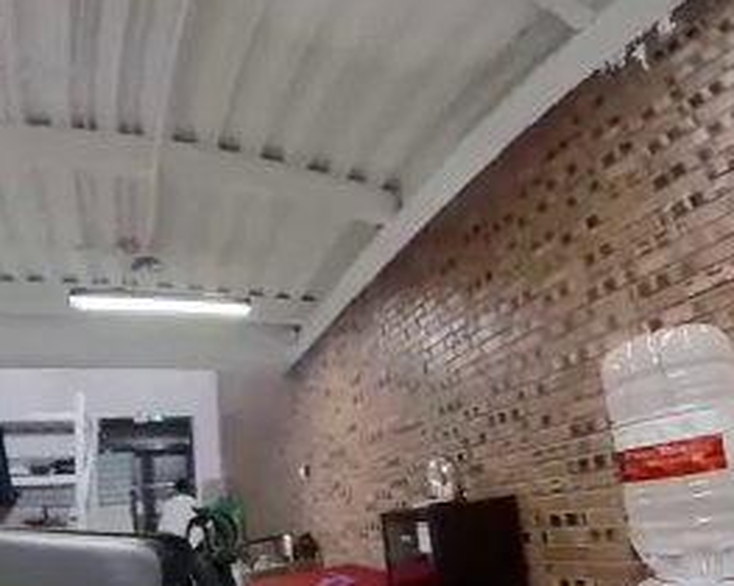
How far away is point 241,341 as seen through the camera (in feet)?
12.94

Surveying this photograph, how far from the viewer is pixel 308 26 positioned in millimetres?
1728

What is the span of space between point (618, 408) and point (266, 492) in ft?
15.43

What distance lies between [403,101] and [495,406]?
154.1 cm

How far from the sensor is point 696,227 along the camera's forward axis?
3.273ft

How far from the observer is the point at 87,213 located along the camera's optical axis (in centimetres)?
249.1

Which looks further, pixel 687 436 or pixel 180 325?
pixel 180 325

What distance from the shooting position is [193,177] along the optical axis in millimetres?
2179

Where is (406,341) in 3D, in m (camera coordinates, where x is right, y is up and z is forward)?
(0.207, -0.259, 2.269)

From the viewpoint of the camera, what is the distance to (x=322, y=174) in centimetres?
250.5

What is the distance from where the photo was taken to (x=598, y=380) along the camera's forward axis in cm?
119.6

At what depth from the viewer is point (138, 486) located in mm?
3851

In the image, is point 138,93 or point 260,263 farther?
point 260,263

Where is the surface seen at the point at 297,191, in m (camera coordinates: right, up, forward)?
(-0.386, 0.564, 2.410)

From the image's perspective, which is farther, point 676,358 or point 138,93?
point 138,93

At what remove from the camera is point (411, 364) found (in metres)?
2.19

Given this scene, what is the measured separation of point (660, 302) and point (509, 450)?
31.40 inches

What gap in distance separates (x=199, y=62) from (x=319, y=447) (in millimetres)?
2634

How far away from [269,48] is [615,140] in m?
1.44

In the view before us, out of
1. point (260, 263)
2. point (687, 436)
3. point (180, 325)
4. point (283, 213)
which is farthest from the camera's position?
point (180, 325)

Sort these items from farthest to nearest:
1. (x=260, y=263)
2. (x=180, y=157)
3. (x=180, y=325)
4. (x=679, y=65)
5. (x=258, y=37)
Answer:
(x=180, y=325) > (x=260, y=263) > (x=180, y=157) > (x=258, y=37) > (x=679, y=65)

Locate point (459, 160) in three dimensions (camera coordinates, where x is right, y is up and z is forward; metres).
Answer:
(0.438, 0.671, 2.098)

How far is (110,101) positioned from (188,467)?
3.60 metres
